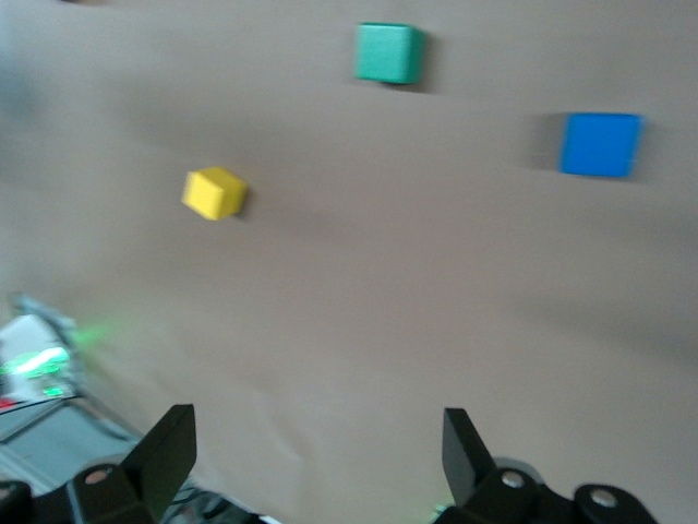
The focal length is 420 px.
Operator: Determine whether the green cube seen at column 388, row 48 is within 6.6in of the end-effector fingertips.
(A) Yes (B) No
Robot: B
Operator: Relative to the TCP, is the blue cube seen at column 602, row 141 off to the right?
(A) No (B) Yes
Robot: B
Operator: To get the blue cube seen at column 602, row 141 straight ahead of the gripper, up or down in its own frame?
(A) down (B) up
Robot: B
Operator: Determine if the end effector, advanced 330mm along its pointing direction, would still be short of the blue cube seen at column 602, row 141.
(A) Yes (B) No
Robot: B
